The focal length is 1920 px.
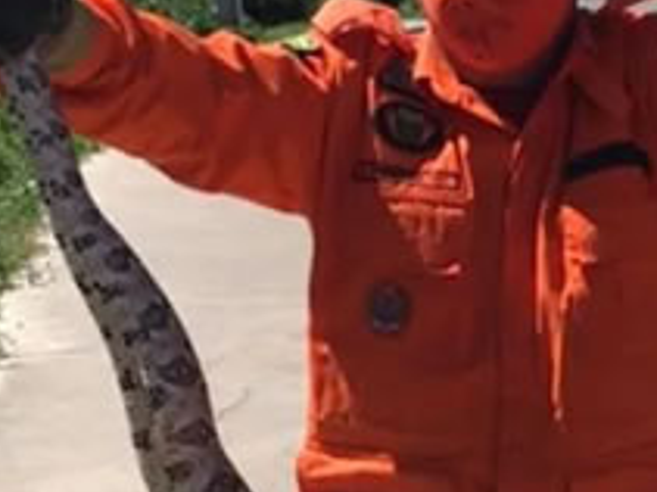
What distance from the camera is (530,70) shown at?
252 cm

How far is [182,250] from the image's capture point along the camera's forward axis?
1279 centimetres

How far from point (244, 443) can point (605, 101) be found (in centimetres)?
513

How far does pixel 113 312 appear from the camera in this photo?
2648mm

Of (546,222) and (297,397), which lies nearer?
(546,222)

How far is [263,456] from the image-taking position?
23.7 feet

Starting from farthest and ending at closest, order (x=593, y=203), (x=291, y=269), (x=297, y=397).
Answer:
(x=291, y=269)
(x=297, y=397)
(x=593, y=203)

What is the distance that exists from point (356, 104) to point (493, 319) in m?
0.34

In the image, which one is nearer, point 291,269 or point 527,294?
point 527,294

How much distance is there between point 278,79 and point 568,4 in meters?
0.39

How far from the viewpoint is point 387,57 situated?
260 centimetres

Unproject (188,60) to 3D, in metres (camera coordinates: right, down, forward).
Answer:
(-0.18, -0.24, 2.50)

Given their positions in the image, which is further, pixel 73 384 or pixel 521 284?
pixel 73 384

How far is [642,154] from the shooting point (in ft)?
8.06

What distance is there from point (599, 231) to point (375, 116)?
342 mm

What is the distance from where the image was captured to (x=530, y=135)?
8.11ft

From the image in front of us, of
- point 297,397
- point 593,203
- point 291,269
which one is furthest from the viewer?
point 291,269

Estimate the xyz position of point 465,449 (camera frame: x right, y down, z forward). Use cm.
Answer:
(18, 27, 249)

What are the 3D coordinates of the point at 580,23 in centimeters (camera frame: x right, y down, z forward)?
(34, -30, 256)

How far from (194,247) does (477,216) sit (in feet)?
34.6

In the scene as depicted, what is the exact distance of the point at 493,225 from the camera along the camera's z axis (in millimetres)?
2461

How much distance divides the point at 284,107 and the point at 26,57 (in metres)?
0.35

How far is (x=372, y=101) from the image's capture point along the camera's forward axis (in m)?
2.55
